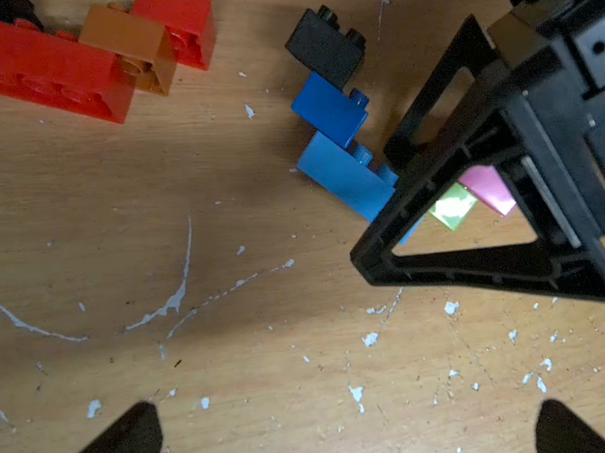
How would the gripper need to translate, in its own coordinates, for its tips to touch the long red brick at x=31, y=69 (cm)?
Roughly 12.9 centimeters to the left, 6.1 centimeters up and 10.6 centimeters forward.
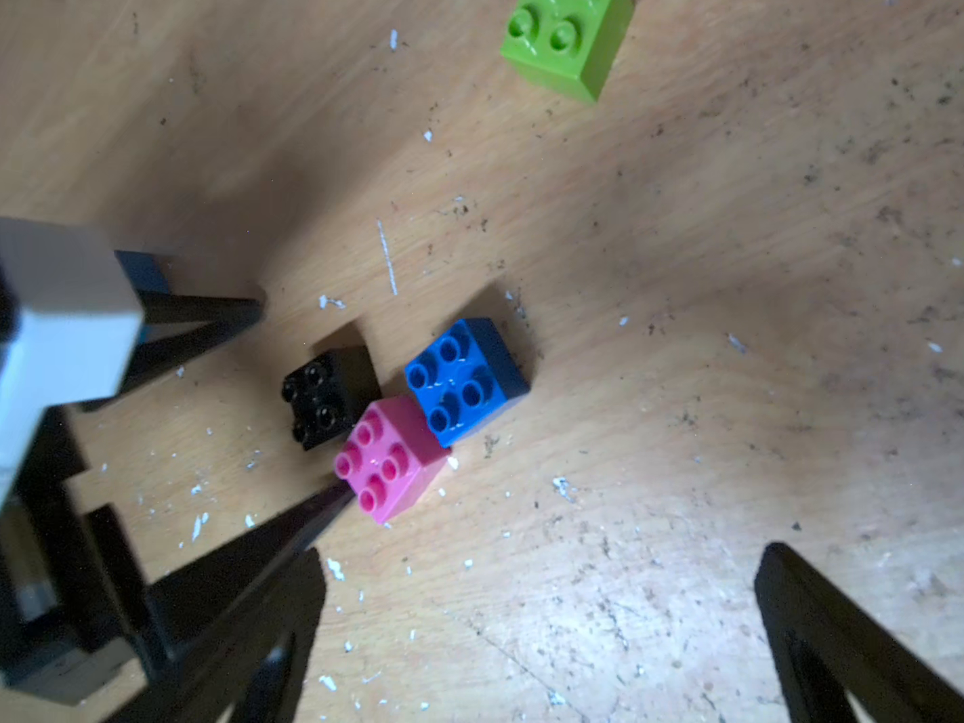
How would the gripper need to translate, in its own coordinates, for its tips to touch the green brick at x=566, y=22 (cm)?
Roughly 1.1 centimeters to the right, 10.0 centimeters up and 9.7 centimeters forward.
